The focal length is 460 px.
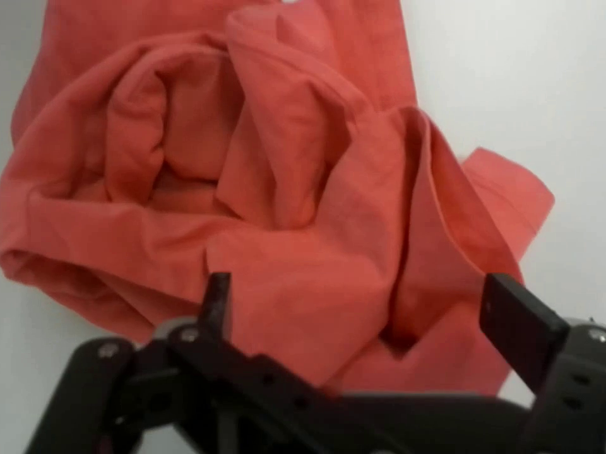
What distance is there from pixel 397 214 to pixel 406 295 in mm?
35

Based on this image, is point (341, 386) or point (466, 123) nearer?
point (341, 386)

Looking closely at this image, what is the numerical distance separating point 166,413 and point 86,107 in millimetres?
168

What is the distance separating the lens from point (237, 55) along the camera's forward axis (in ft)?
0.673

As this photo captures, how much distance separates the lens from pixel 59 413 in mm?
85

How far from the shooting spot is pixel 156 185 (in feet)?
0.825

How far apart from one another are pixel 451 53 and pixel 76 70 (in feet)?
0.678

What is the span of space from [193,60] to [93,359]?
0.176 meters

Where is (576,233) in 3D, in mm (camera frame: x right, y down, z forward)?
(157, 4, 283)

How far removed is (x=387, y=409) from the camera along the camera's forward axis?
0.093 meters

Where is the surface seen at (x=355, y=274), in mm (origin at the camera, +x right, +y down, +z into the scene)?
(22, 20, 198)

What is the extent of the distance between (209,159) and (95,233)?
7.1 cm

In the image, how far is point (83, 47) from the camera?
0.234 m

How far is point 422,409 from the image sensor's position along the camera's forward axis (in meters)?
0.094

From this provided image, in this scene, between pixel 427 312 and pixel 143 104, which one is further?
pixel 143 104

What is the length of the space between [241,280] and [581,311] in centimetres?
21.2

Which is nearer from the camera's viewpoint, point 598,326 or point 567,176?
point 598,326

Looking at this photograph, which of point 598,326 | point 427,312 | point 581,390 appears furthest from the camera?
point 427,312

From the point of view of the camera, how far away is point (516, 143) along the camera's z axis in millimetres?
276

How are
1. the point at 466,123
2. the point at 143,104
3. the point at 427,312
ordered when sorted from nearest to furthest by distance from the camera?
the point at 427,312 → the point at 143,104 → the point at 466,123

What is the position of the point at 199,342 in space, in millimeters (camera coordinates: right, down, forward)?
(-25, 28, 110)

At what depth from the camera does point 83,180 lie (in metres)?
0.232

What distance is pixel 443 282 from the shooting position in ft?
0.625
